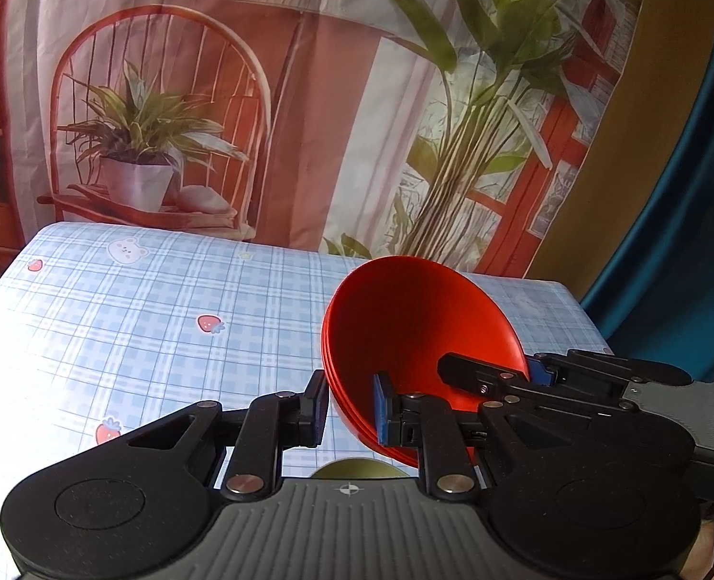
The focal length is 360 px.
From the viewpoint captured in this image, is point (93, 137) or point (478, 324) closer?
point (478, 324)

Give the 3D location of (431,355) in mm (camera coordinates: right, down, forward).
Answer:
(45, 39, 211)

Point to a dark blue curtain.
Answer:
(682,234)

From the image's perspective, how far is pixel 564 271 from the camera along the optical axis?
2.108 feet

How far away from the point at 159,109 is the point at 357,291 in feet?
1.391

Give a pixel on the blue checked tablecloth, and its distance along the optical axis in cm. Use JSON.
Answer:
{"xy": [142, 330], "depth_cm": 30.0}

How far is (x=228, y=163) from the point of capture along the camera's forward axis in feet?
1.540

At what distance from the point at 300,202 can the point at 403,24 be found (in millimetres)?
302

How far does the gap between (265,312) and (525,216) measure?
444 millimetres

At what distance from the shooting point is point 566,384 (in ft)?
0.599

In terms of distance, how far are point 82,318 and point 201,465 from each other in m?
0.325

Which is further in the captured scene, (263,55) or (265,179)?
(265,179)

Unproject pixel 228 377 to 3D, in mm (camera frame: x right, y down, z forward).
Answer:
(-111, 76, 294)

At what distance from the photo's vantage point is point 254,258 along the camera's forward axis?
1.425ft

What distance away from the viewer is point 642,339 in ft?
1.673

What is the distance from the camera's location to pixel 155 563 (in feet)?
0.112

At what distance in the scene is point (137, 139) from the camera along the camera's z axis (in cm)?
41.6

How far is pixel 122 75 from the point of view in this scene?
34.7cm

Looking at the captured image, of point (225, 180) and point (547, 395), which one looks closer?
point (547, 395)
